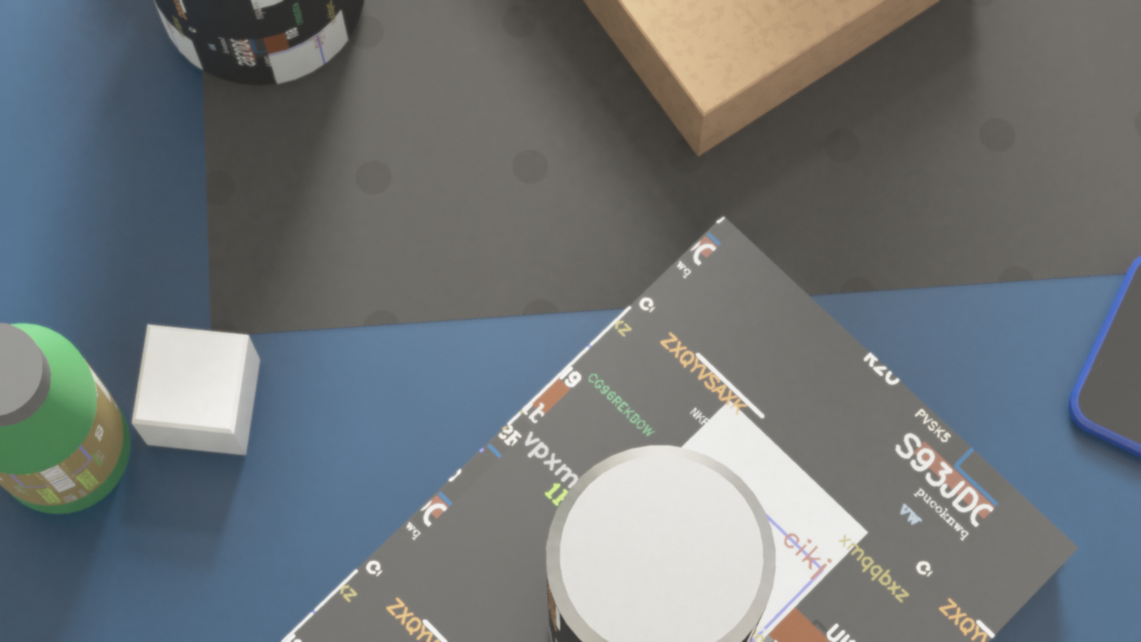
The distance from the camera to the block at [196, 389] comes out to 832 mm.
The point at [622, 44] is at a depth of 895 mm.
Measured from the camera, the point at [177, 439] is 848 mm away.
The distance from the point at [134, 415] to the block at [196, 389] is 22 mm.
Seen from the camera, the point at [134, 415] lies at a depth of 831 mm.
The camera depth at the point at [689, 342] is 845 mm.
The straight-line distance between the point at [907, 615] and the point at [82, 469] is 278 mm.
